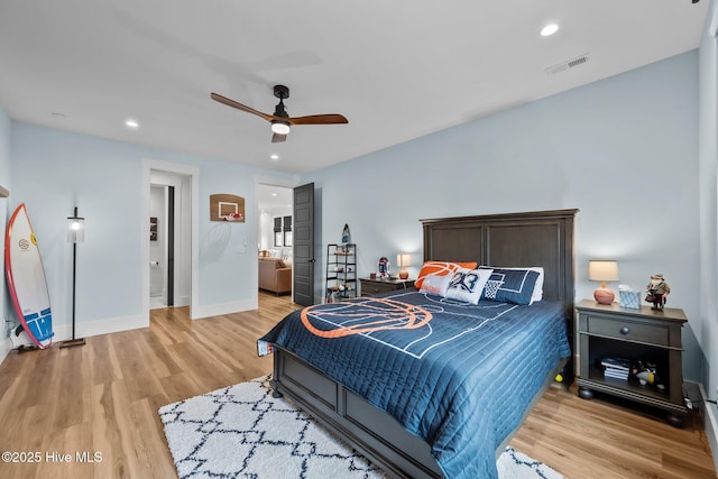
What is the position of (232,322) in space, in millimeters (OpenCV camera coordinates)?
(-1977, 1301, 4766)

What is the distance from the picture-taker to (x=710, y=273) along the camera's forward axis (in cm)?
199

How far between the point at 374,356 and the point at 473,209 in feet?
8.57

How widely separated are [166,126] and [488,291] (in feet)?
13.6

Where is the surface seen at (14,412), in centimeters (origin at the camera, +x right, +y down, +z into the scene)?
(-253, 127, 223)

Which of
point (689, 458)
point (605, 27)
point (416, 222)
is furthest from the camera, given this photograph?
point (416, 222)

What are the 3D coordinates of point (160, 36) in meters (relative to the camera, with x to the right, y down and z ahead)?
(-1.39, -1.43, 2.14)

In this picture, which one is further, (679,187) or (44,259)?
(44,259)

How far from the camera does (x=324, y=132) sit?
4.05m

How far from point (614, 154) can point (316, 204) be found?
4646 millimetres

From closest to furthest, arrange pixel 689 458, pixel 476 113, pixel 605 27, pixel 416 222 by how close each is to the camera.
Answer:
1. pixel 689 458
2. pixel 605 27
3. pixel 476 113
4. pixel 416 222

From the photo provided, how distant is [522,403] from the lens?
1742 millimetres

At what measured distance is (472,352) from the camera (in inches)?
61.0

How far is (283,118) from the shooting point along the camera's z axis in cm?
269

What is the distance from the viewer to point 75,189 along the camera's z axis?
4.04 m

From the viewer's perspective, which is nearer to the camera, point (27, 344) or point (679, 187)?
point (679, 187)

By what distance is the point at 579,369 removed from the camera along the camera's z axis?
2.51 m

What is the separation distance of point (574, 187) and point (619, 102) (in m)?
0.79

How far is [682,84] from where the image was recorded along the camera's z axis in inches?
96.0

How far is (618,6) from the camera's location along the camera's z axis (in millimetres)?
1927

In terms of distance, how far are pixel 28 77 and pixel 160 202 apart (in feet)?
13.9

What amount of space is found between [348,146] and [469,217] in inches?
84.8

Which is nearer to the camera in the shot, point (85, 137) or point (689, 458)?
point (689, 458)
